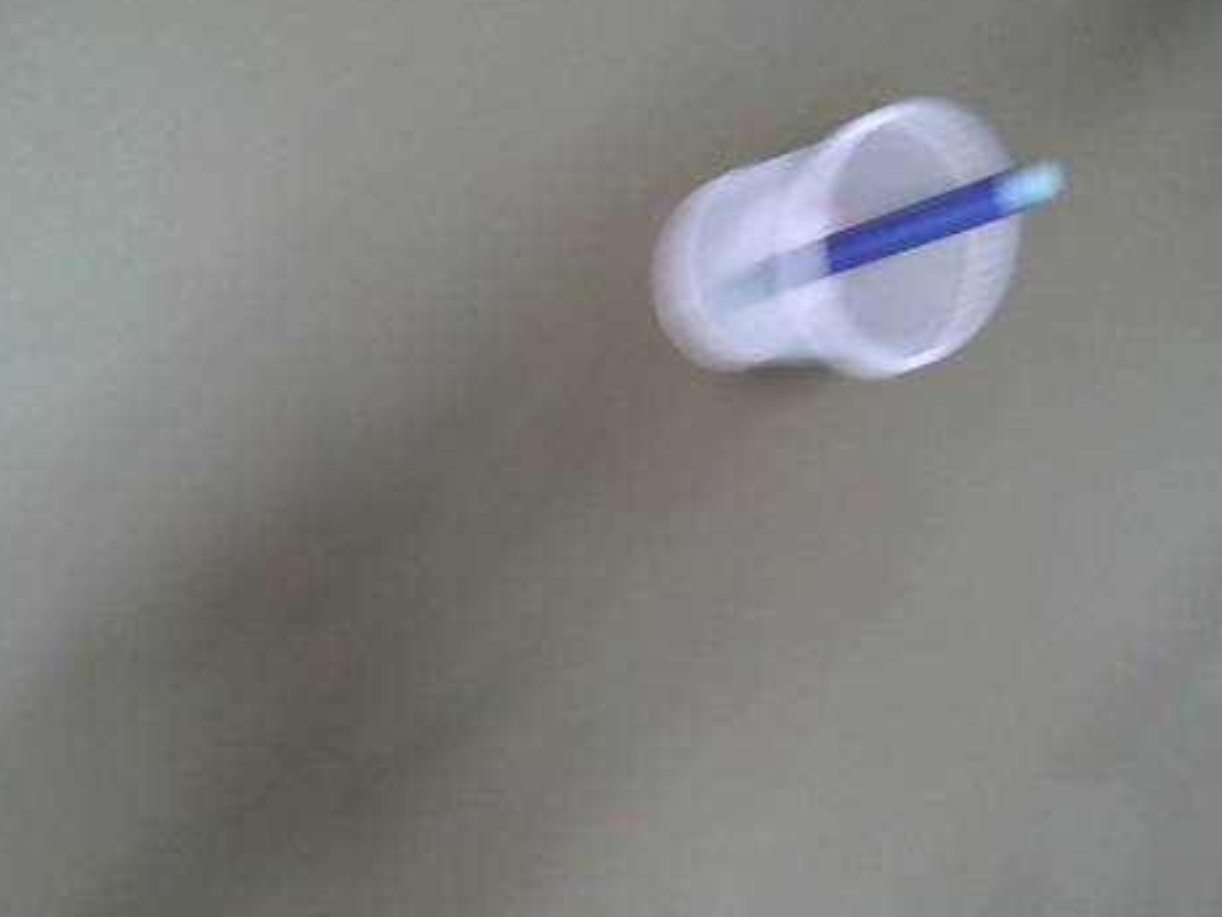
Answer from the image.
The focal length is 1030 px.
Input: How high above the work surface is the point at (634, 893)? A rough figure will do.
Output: 0 cm
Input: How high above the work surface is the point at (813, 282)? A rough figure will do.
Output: 8 cm
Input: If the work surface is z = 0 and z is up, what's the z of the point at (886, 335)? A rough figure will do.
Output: 8 cm
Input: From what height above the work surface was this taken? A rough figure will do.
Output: 40 cm
